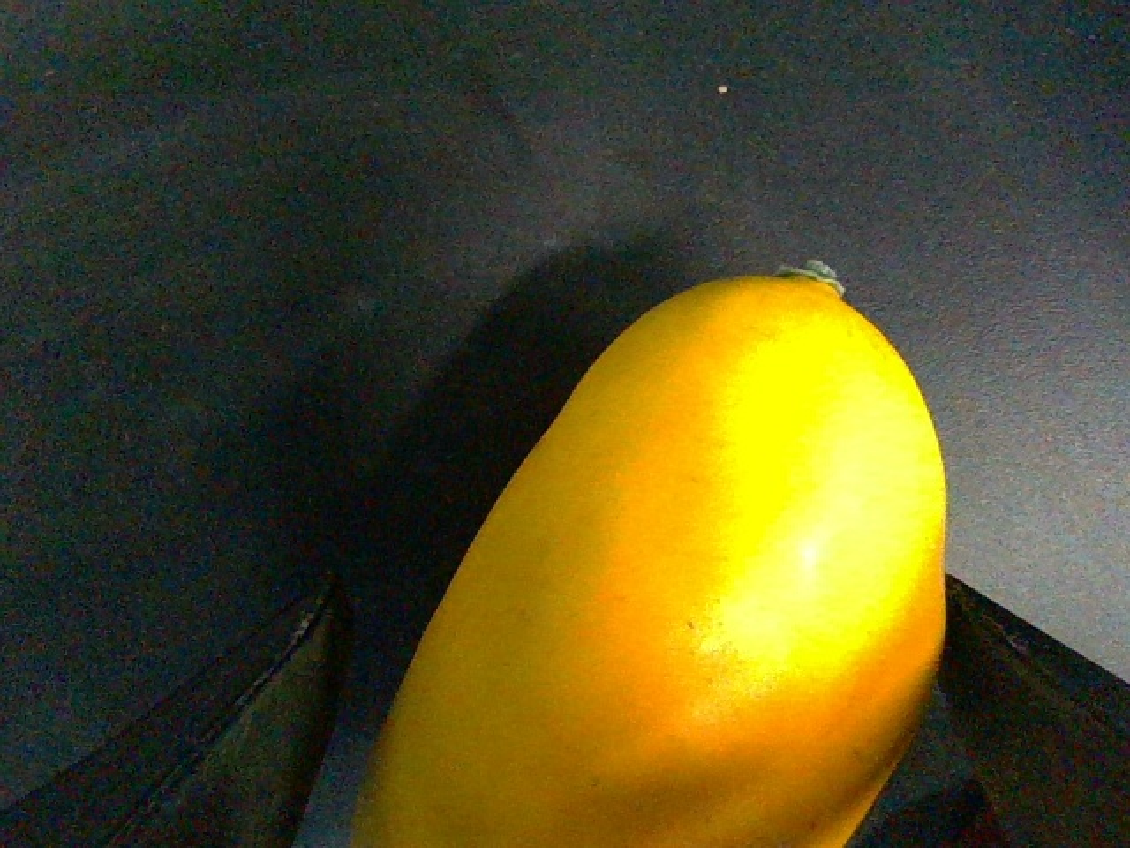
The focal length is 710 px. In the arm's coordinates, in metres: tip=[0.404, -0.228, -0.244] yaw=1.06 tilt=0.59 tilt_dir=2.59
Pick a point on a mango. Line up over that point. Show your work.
Mango: pixel (707, 601)
Going straight down, the gripper lands at: (620, 590)
Offset right in the picture ≈ 0.005 m
Offset up in the picture ≈ 0.003 m
Picture right, in the arm's axes = (cos(yaw), sin(yaw)) = (cos(1.06), sin(1.06)) = (0.489, 0.872)
Picture up, in the arm's axes = (-sin(yaw), cos(yaw)) = (-0.872, 0.489)
Move = offset right × picture right + offset up × picture up = 0.005 × (0.489, 0.872) + 0.003 × (-0.872, 0.489) = (0.000, 0.006) m
Target = tip + move = (0.404, -0.228) + (0.000, 0.006) = (0.404, -0.222) m
Distance to move = √(0.000² + 0.006²) = 0.006 m
Already lined up (within 0.02 m)? 0.006 < 0.02, so yes
